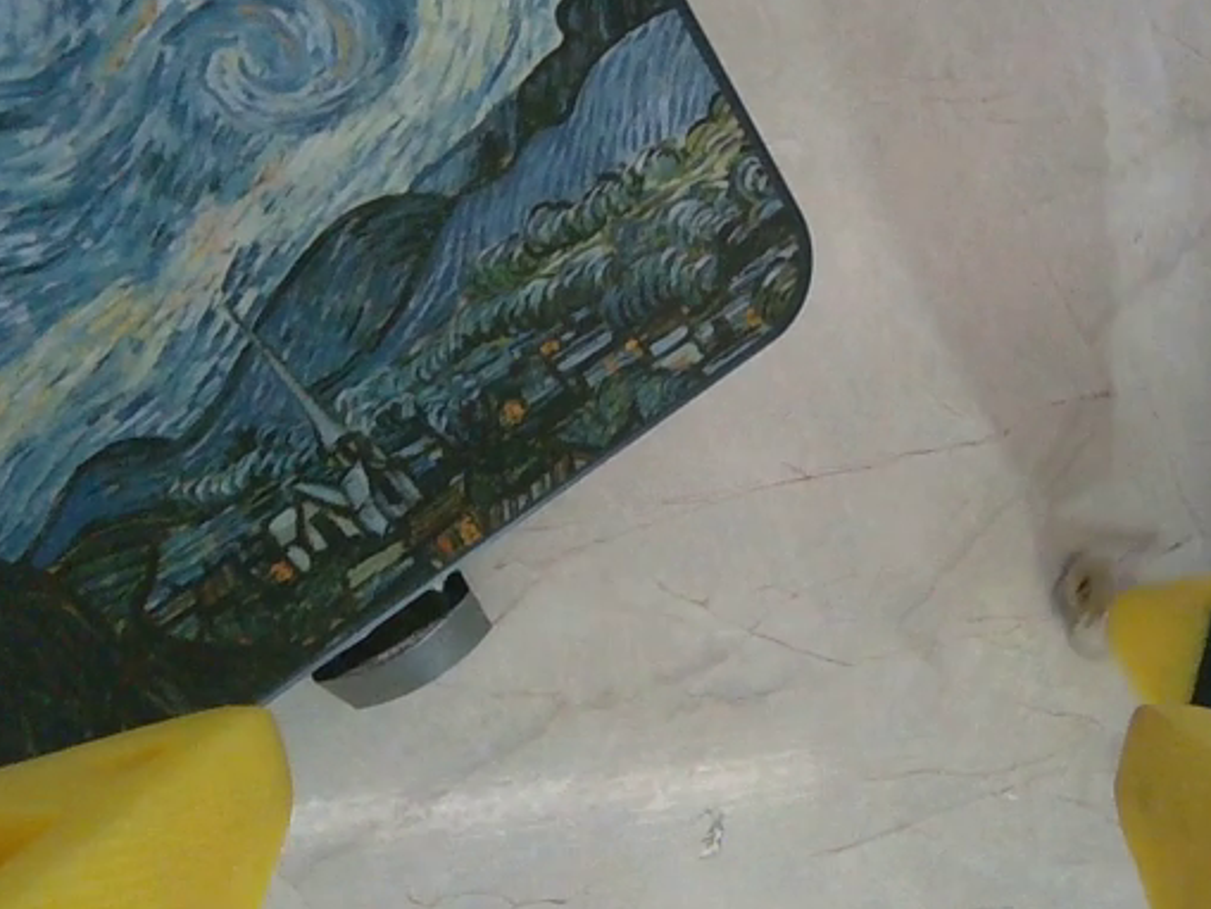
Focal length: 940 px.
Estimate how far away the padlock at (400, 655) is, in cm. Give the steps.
True span ≈ 3.2 cm
Edges: (341, 699), (478, 600)
Apparent span = sqrt((478 - 341)^2 + (699 - 600)^2) = 169 px
Depth = focal length * true span / apparent span = 940 * 3.2 / 169 = 17.8 cm
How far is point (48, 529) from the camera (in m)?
0.109
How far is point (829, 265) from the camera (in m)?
0.227
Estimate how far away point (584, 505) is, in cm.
21.0
